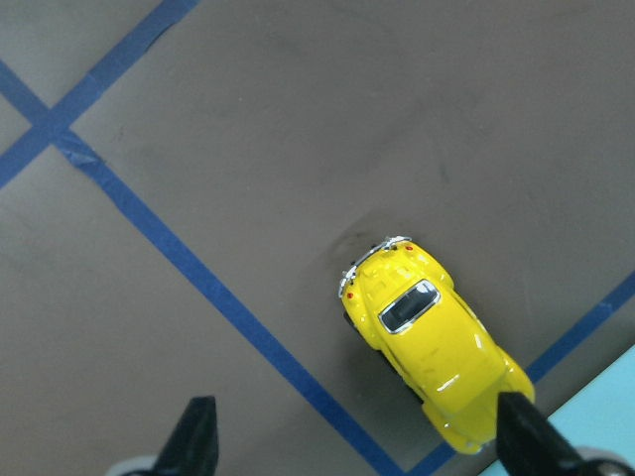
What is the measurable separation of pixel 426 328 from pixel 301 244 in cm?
6.7

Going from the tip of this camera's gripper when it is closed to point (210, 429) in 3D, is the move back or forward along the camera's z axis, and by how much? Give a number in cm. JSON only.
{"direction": "back", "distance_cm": 2.2}

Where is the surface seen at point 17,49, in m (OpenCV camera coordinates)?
(-0.126, -0.077, 0.188)

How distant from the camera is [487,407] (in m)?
0.199

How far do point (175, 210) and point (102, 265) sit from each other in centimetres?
4.0

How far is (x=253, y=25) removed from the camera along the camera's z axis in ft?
0.642

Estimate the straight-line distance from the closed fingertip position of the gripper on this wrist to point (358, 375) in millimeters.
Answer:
65

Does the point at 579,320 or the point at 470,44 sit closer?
the point at 470,44

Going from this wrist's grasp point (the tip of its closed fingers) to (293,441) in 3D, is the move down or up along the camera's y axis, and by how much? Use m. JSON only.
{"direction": "down", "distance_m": 0.041}

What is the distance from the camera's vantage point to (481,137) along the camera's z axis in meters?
0.212

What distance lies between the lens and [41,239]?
19.9cm

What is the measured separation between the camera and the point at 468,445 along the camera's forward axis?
21.0 cm

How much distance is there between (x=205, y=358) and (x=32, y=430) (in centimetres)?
8.6

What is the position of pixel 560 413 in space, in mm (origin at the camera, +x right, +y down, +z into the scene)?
(119, 90, 230)

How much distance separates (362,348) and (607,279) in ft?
0.419

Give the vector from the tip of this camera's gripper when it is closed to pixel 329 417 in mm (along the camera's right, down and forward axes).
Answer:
(-8, 29, 65)

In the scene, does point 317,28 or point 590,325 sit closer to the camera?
point 317,28

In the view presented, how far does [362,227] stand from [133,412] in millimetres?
137

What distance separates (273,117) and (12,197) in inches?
4.60

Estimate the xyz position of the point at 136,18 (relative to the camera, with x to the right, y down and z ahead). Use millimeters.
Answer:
(-78, -91, 191)

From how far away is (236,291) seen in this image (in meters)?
0.211

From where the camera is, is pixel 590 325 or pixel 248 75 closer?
pixel 248 75

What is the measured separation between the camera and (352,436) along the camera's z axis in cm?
22.7

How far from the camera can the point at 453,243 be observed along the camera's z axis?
219mm

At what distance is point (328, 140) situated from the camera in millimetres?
206
